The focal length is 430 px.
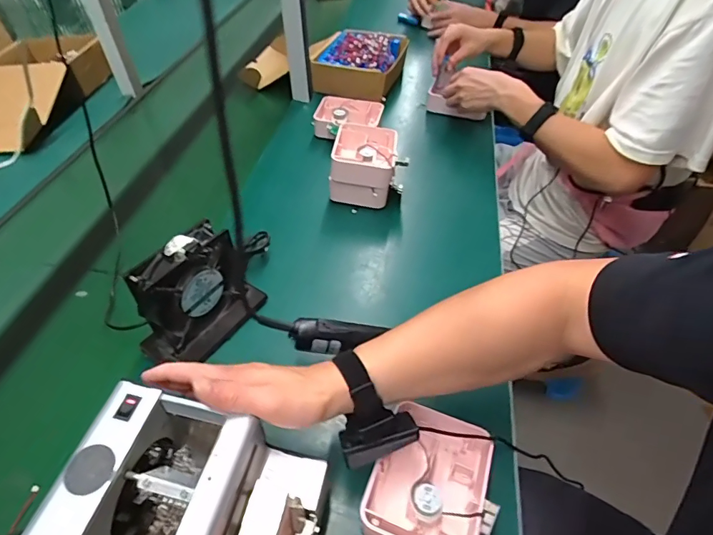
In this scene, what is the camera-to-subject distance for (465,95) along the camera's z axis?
80.6cm

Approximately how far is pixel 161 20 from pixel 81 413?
5.563ft

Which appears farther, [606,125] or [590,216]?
[590,216]

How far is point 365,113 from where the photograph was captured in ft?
2.87

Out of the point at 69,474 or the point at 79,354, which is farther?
the point at 79,354

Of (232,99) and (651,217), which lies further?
(232,99)

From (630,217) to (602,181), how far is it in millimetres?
185

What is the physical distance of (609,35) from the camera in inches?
27.71

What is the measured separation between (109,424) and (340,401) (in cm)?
18.3

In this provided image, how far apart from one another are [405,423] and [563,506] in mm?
276

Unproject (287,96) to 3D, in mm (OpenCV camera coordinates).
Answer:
(-163, -401, 996)

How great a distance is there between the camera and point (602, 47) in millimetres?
727

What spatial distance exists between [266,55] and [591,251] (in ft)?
3.02

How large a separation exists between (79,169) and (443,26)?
1020 mm

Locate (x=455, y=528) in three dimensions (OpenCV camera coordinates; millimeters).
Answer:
(90, 240, 403)

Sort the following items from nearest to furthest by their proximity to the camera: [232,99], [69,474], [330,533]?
[69,474]
[330,533]
[232,99]

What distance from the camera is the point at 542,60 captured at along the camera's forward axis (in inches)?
38.01

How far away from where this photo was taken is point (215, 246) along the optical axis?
49.0 cm

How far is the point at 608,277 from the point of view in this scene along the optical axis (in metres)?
0.35

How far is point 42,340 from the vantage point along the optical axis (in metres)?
0.61

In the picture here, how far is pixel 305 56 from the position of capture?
93.0 cm

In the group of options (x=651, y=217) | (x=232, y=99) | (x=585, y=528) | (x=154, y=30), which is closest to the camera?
(x=585, y=528)

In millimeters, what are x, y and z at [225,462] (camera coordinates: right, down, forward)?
(-96, 143, 308)
